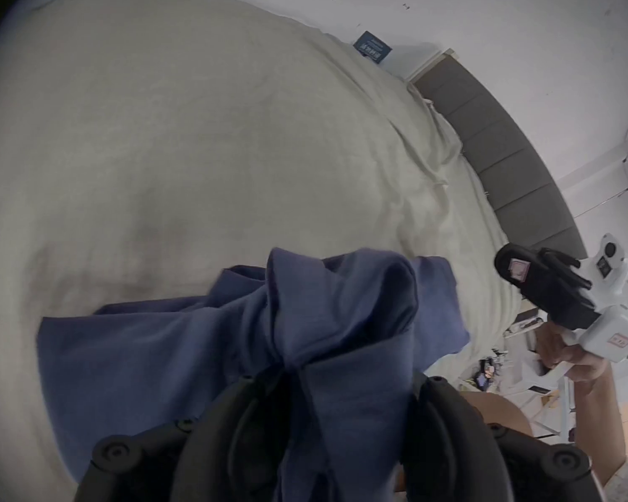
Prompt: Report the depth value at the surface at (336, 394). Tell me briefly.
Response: Approximately 7.9 centimetres.

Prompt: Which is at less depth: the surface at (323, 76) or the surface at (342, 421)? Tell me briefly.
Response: Pretty sure it's the surface at (342, 421).

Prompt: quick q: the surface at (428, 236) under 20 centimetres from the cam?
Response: no

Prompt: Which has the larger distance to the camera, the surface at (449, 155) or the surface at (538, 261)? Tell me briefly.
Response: The surface at (449, 155) is more distant.

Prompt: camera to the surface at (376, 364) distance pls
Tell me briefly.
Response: 8.3 centimetres or so.

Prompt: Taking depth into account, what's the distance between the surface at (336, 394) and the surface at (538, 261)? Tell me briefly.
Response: I'd say 20.5 centimetres.

